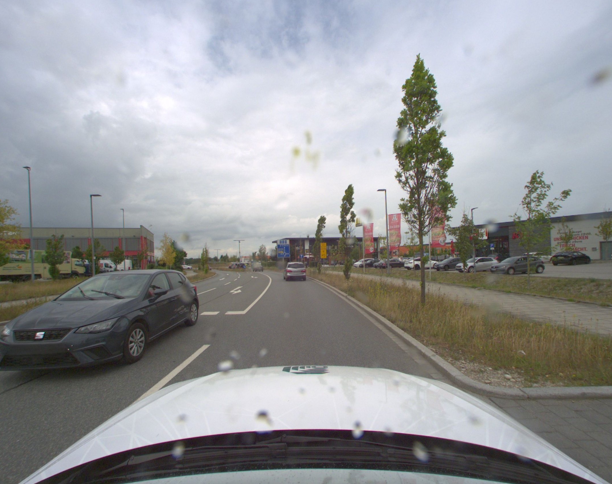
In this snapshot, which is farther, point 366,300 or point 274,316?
point 366,300

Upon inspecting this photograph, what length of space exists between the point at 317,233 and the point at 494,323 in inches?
954

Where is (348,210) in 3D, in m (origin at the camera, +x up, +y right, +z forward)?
(2.12, 2.92, 19.37)

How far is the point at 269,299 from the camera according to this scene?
11.5 m

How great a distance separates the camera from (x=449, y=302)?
330 inches

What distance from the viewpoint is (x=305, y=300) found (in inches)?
425

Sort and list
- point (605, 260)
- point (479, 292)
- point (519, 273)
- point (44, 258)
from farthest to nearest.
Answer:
1. point (605, 260)
2. point (44, 258)
3. point (519, 273)
4. point (479, 292)

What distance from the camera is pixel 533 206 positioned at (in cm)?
1464

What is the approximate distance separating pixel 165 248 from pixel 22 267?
19.2 metres

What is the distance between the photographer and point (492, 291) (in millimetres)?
10759

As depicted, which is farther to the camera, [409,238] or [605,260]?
[605,260]

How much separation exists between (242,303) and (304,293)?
12.1 ft

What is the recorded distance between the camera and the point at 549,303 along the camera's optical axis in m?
7.80

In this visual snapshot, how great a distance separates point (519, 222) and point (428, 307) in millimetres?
10856

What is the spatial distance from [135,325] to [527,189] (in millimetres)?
17894

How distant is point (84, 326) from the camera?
148 inches

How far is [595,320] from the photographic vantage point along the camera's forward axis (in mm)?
5789

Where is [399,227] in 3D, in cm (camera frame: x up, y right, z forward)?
(148, 994, 3007)

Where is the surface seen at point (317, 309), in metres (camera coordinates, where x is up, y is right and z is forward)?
(-2.14, 0.36, 8.78)

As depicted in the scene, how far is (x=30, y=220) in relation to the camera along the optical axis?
2504cm

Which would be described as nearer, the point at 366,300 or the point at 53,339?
the point at 53,339

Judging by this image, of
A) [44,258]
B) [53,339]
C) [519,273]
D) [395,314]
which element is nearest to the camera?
[53,339]

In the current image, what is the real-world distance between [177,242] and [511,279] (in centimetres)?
7552
